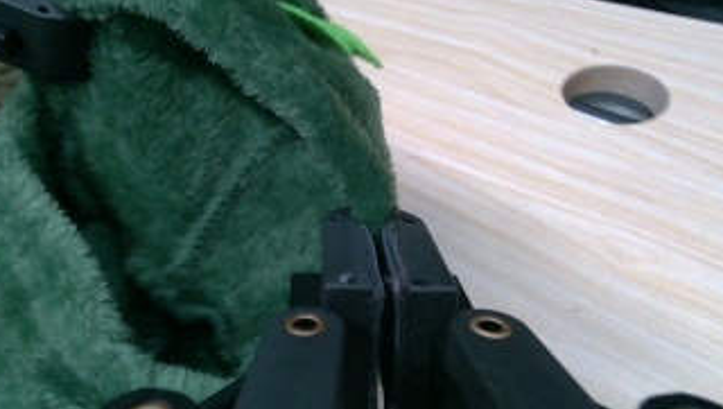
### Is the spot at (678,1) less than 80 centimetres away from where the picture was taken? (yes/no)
No.

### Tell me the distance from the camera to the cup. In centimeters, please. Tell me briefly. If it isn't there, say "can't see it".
can't see it

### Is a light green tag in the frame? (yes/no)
Yes.

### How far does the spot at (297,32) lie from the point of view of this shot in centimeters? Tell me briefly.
Looks like 10.9 centimetres.

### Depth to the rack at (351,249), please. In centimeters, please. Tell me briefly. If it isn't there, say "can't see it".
can't see it

